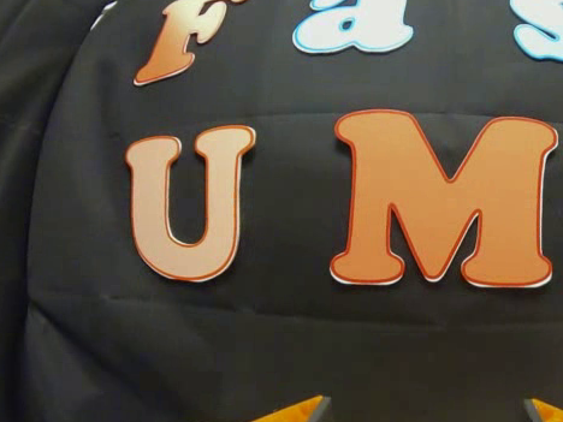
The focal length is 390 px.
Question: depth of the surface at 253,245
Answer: Around 661 millimeters

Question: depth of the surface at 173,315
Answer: Around 721 millimeters

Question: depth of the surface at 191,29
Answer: Around 763 millimeters

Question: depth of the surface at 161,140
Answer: Around 744 millimeters

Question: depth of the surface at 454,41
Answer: Around 555 millimeters

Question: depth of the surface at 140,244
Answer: Around 741 millimeters

